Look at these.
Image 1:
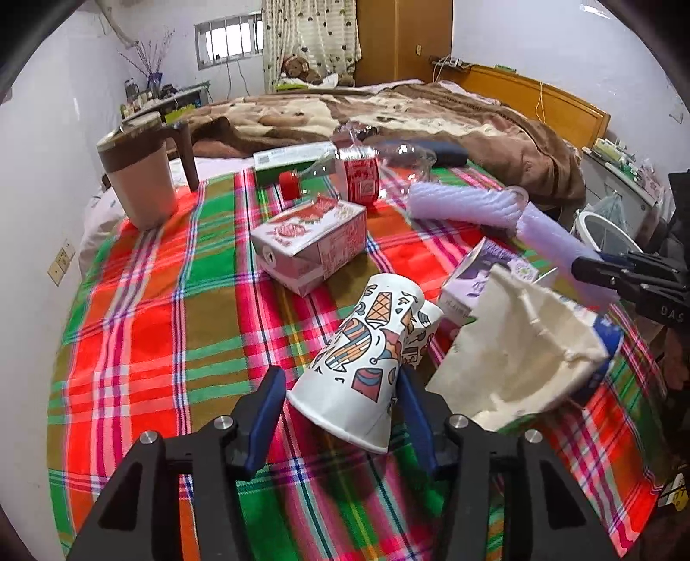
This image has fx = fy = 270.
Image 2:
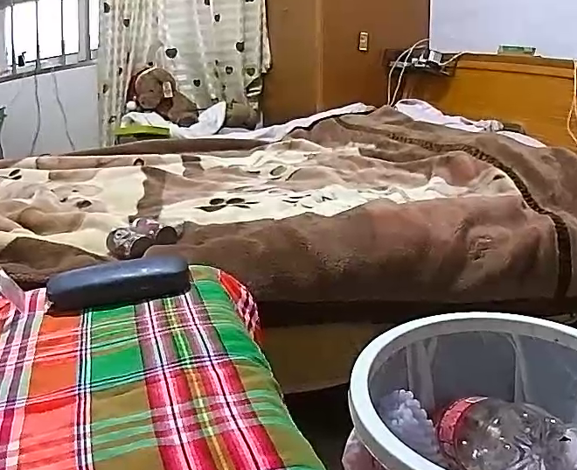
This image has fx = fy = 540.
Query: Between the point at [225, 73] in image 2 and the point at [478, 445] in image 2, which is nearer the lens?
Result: the point at [478, 445] in image 2
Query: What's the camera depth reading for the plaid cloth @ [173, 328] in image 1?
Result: 6.3 inches
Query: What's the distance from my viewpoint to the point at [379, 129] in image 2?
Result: 70.7 inches
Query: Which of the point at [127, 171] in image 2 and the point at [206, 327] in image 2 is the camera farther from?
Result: the point at [127, 171] in image 2
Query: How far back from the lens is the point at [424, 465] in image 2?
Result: 10.4 inches
